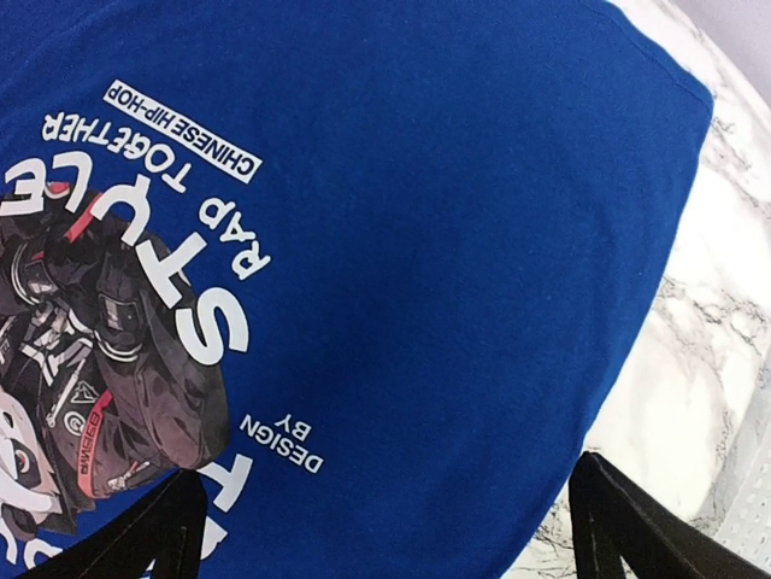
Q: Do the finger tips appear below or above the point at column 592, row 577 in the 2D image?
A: above
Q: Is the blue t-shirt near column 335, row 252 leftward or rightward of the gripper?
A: left
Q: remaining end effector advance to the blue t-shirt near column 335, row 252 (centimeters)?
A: approx. 9cm
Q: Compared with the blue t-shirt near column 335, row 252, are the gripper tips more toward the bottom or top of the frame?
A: bottom
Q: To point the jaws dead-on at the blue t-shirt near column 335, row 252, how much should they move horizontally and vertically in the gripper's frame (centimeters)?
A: left: 2cm / up: 3cm
